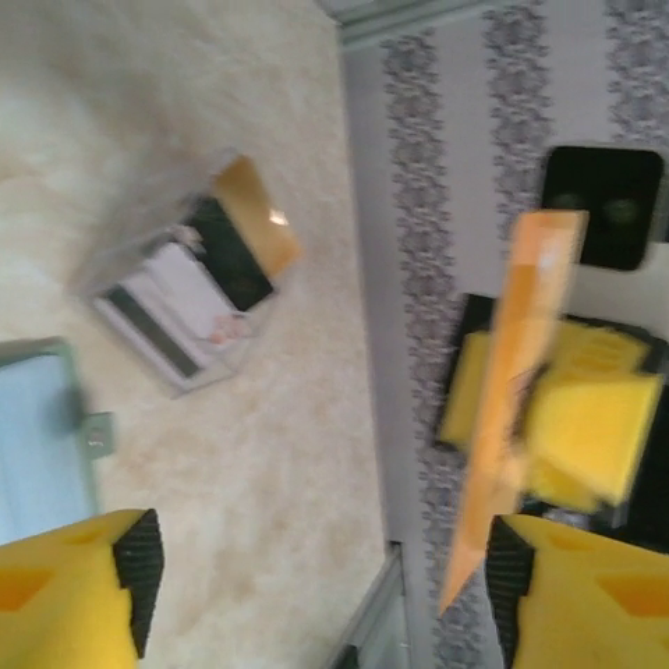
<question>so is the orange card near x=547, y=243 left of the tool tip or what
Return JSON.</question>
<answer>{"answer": false}</answer>
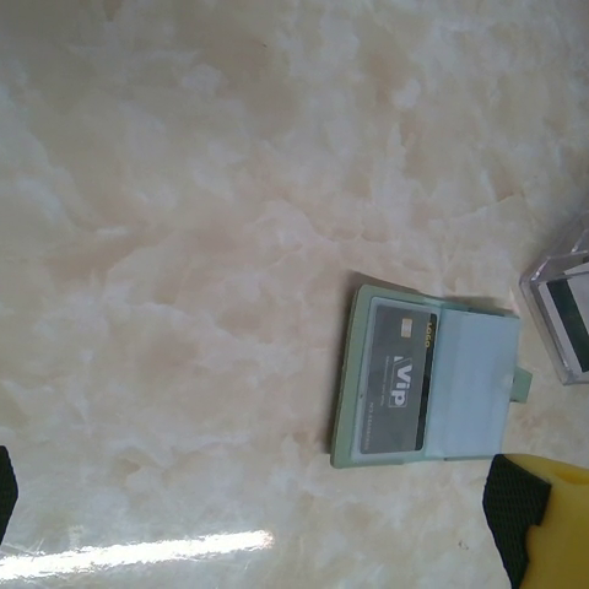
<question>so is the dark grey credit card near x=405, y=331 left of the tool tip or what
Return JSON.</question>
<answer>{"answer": false}</answer>
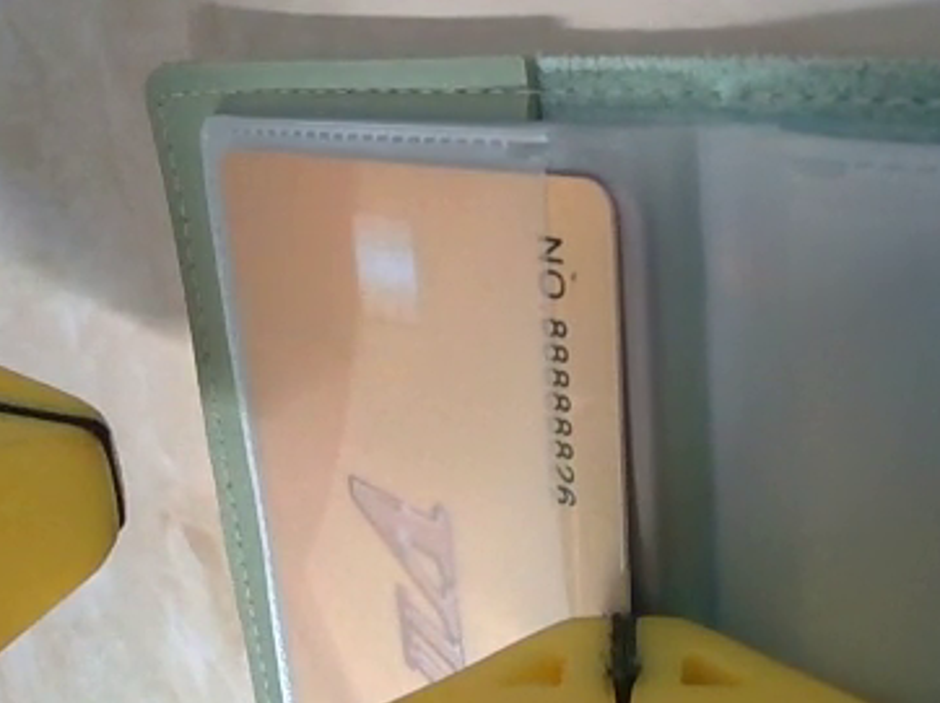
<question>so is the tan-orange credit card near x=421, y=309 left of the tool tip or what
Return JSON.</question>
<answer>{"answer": true}</answer>
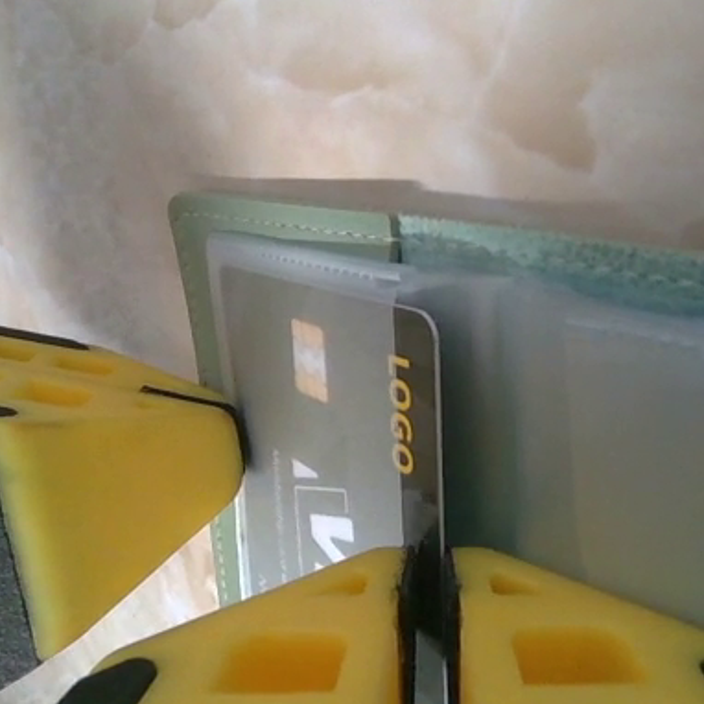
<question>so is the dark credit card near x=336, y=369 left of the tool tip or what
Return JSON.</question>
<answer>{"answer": true}</answer>
